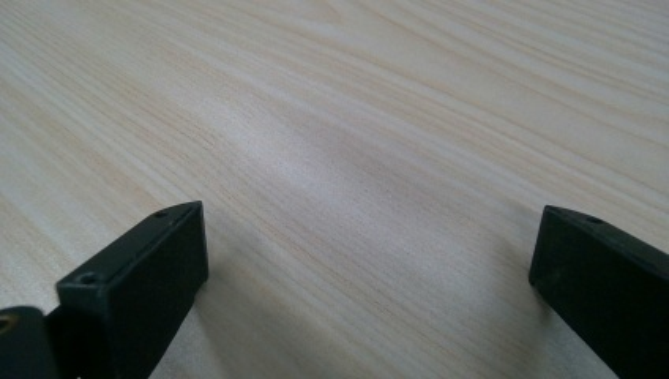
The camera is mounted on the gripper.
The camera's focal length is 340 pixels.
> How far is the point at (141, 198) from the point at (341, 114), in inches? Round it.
around 3 inches
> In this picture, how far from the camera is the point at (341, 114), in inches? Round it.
around 5 inches
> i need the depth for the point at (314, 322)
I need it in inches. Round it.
around 4 inches
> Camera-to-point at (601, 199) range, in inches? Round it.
around 4 inches
